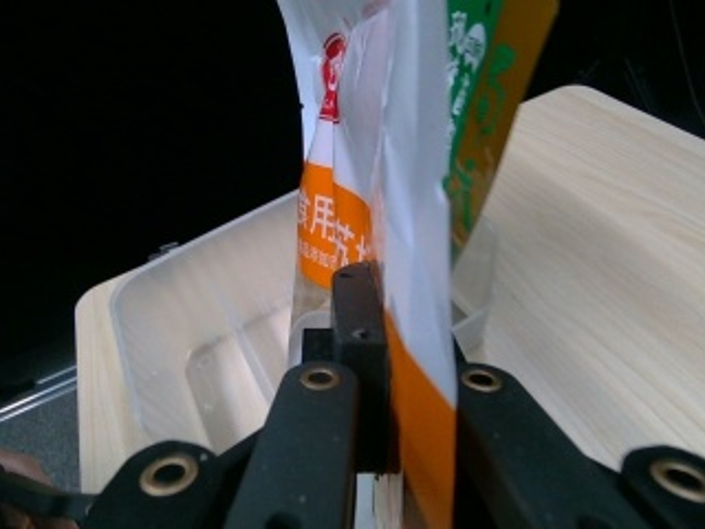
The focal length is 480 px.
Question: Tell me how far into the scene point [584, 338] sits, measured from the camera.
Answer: 34.5 centimeters

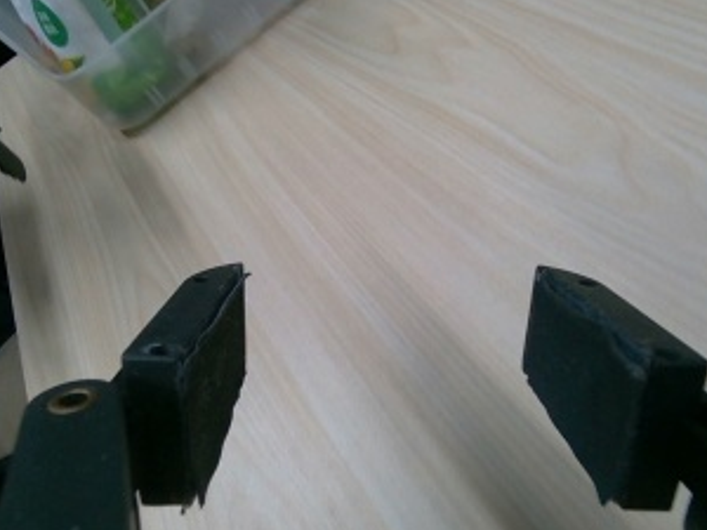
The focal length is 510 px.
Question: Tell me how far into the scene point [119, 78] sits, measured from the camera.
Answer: 27.3 centimeters

